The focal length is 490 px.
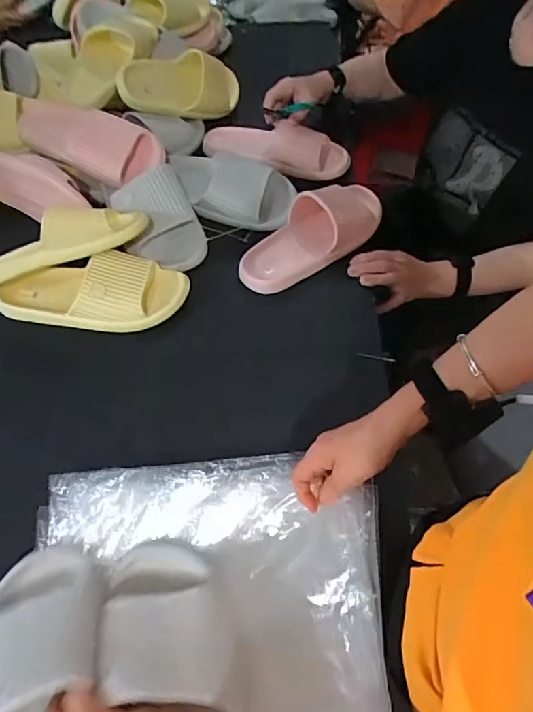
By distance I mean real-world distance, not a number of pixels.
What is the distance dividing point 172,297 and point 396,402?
368mm

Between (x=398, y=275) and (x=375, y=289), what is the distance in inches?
1.83

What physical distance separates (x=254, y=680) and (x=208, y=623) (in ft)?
0.19

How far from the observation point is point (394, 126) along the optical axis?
1.07 metres

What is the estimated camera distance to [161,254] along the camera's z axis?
0.72 metres

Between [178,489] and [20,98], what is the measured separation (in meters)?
0.73

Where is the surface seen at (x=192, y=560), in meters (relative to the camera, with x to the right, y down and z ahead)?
(-0.070, 0.194, 0.464)

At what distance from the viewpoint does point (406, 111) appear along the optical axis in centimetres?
101.7

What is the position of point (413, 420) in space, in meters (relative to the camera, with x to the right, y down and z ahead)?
(0.128, 0.056, 0.422)

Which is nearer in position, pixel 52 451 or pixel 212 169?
pixel 52 451

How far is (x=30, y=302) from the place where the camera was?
2.302 feet

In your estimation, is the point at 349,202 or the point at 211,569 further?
the point at 349,202

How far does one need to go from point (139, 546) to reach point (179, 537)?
1.59 inches

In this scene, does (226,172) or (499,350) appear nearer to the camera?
(499,350)

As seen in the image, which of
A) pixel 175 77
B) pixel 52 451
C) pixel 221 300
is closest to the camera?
pixel 52 451

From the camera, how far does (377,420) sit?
43.5cm

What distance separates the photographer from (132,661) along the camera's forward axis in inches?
15.60

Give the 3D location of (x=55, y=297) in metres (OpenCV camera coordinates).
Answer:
(-0.305, -0.085, 0.703)

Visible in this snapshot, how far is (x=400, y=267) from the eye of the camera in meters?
0.73

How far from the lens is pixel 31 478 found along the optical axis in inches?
22.89

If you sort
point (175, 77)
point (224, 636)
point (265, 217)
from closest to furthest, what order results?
point (224, 636), point (265, 217), point (175, 77)

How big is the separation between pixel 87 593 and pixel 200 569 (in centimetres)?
10.2

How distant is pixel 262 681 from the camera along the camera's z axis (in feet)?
1.35
